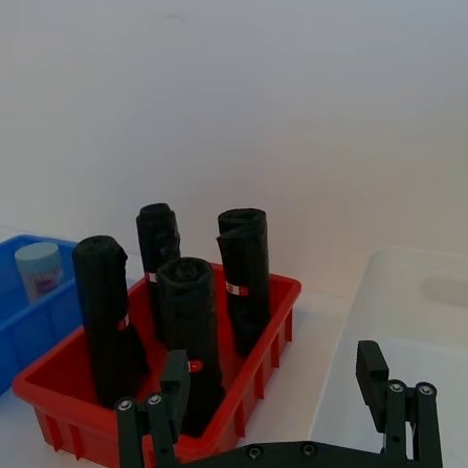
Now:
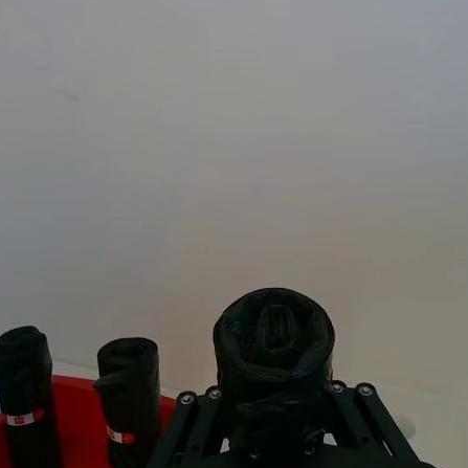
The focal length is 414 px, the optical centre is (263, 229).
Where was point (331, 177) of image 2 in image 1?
[418, 65]
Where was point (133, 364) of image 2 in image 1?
[247, 223]
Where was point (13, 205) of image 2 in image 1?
[134, 126]
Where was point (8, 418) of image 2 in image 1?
[150, 275]
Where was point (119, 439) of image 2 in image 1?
[237, 291]
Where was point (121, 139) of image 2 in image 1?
[224, 53]
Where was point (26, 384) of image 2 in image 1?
[163, 246]
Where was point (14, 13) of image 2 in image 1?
out of view
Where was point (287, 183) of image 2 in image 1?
[375, 77]
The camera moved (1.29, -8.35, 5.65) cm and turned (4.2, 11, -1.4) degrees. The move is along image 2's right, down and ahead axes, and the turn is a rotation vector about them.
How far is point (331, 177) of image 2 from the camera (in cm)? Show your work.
Match in image 1: (418, 65)
Lens distortion: small
Corrected for the turn = (418, 65) rotated by (-4.2, -11, 1.4) degrees = (333, 109)
Parallax in y = 109 - 177 = -68 px
Pixels from centre = 109 - 229 = -120 px
Depth = (focal length * move down - pixels from centre * move ahead) / parallax = (414 * (-8.35) - (-120) * 5.65) / (-68) = (-3456.9 - (-678)) / (-68) = -2778.9 / (-68) = 40.9 cm
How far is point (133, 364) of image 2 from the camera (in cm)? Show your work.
Match in image 1: (247, 223)
Lens distortion: small
Corrected for the turn = (247, 223) rotated by (-4.2, -11, 1.4) degrees = (165, 252)
Parallax in y = 252 - 364 = -112 px
Pixels from centre = 252 - 229 = 23 px
Depth = (focal length * move down - pixels from centre * move ahead) / parallax = (414 * (-8.35) - 23 * 5.65) / (-112) = (-3456.9 - 129.95) / (-112) = -3586.85 / (-112) = 32.0 cm
